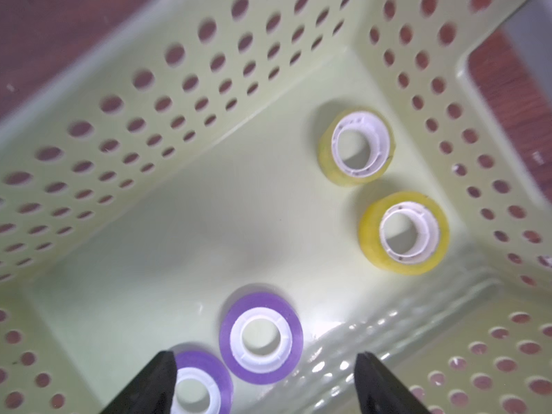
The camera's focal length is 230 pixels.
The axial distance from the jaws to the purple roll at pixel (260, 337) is 42 millimeters.
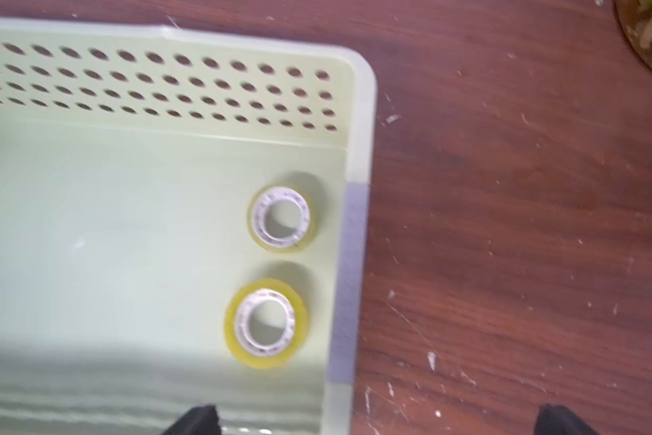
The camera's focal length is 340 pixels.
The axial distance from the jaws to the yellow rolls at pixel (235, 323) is 102 millimeters.
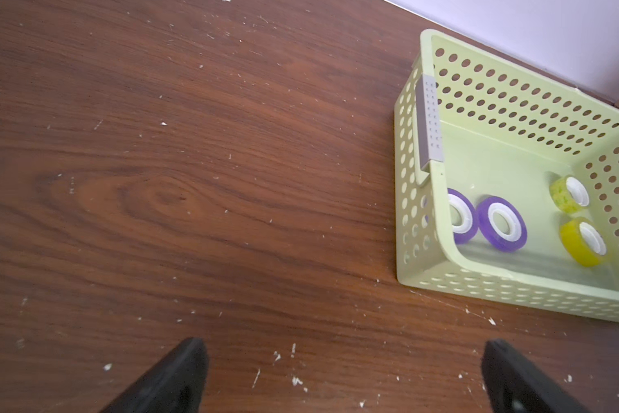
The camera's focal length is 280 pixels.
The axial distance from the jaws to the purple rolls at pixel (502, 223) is 179 millimeters.
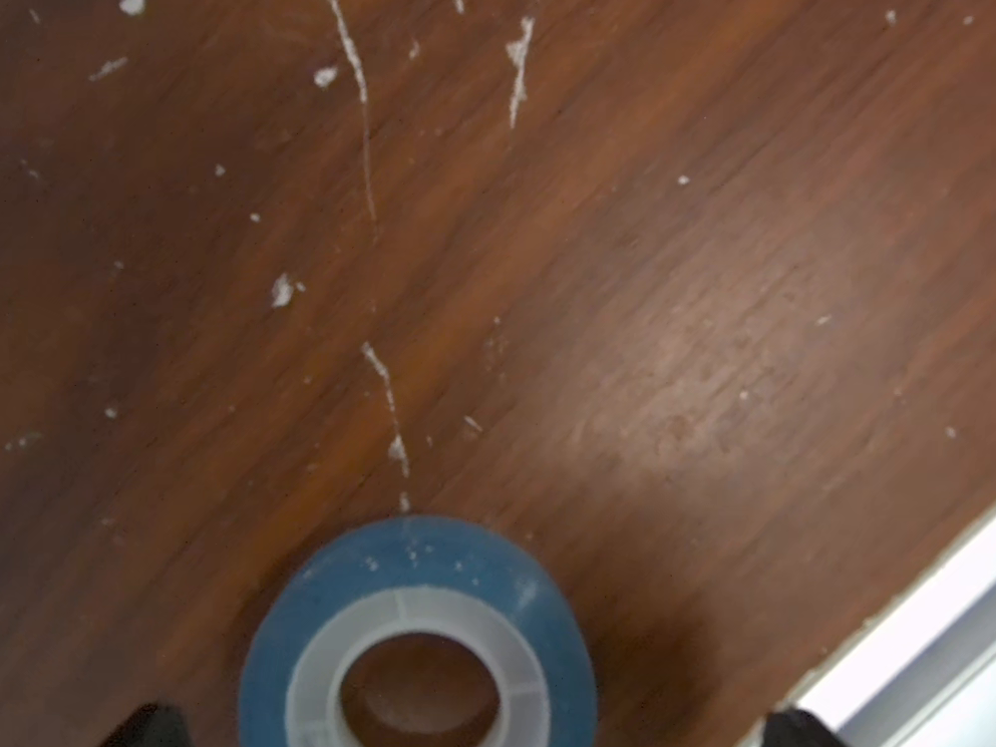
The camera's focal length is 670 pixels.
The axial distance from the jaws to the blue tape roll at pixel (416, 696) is 9 millimeters.
